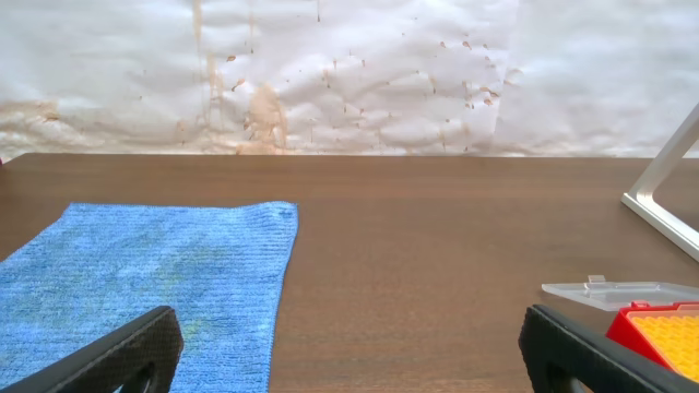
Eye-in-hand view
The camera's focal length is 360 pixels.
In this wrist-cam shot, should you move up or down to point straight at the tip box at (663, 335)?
down

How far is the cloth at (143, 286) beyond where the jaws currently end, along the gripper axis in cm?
18.1

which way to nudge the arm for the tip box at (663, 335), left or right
right

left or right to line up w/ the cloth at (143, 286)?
left

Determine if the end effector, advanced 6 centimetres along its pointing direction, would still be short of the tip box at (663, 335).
yes

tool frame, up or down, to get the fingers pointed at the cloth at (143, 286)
down

